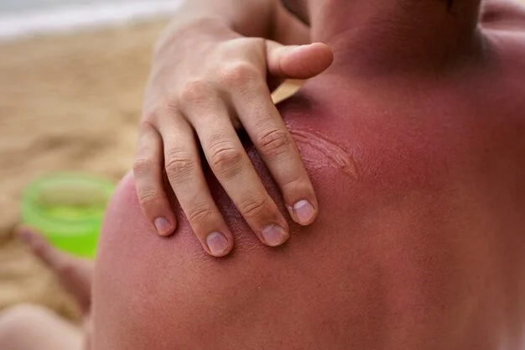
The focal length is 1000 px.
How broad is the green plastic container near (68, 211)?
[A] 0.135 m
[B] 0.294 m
A
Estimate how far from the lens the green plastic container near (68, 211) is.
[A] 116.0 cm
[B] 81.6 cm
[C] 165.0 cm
C
